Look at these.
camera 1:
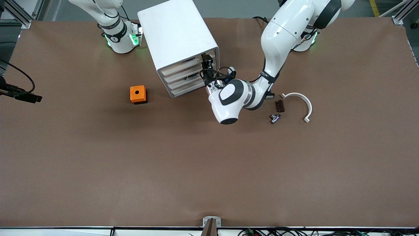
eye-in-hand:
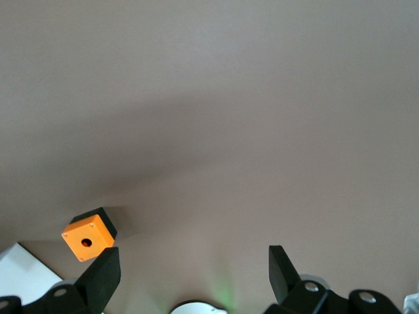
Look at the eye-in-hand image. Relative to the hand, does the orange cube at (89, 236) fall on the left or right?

The answer is left.

